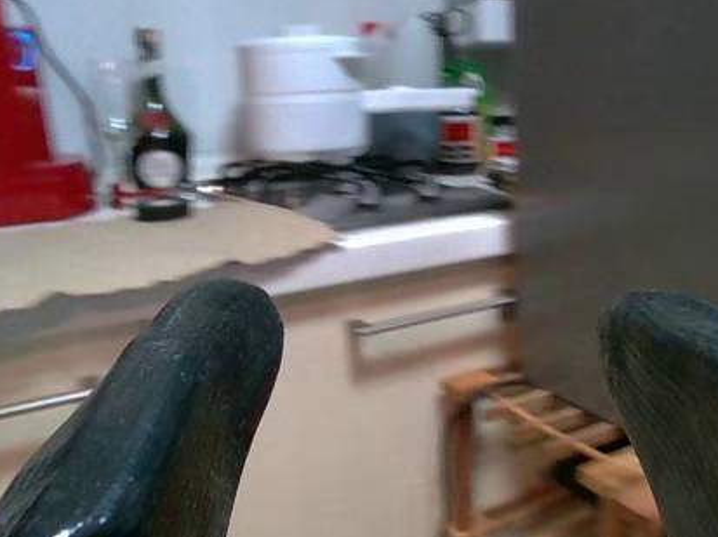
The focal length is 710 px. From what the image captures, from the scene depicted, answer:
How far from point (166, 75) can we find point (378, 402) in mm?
659

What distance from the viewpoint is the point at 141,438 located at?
63 millimetres

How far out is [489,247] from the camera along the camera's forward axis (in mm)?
771

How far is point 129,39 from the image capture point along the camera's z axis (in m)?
1.076

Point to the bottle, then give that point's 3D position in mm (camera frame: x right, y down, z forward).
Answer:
(157, 138), at (-288, -188, 1013)

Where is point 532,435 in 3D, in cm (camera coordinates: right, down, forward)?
(19.2, 18.4, 77.2)

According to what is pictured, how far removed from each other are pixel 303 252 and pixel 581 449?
32.6 cm

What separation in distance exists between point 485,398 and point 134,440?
0.759 meters

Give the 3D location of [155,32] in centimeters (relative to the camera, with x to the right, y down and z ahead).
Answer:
(-29.2, -34.1, 101.0)

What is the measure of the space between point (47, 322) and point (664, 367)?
56.2cm

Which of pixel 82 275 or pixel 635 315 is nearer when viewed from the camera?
pixel 635 315

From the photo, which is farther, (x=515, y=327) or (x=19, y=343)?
(x=515, y=327)

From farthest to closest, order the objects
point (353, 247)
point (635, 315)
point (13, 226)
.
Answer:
point (13, 226), point (353, 247), point (635, 315)

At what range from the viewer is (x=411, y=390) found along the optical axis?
2.551 ft

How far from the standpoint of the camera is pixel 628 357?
0.096m

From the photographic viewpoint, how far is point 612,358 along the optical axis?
102 millimetres

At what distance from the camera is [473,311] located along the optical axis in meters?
0.779

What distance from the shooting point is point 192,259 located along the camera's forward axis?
651mm
